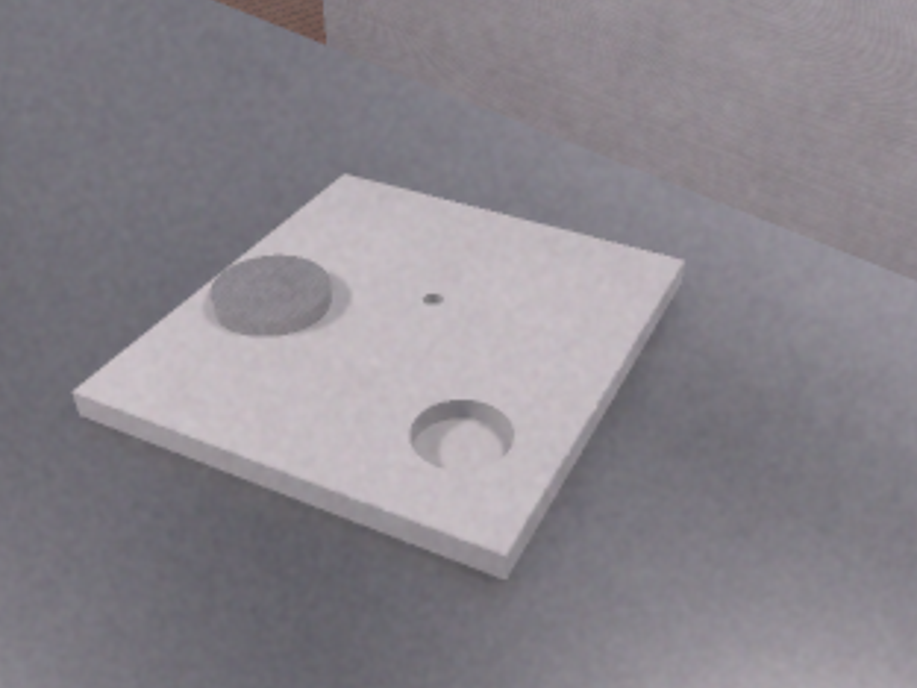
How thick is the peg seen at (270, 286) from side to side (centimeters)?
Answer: 4.2 cm
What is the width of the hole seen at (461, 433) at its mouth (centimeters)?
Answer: 3.2 cm
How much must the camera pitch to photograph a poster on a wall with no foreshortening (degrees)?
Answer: 38 deg
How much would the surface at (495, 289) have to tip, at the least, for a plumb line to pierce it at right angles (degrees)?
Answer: 0 deg
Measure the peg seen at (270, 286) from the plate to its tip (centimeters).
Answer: 0.6 cm
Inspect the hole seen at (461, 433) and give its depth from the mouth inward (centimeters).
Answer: 0.8 cm
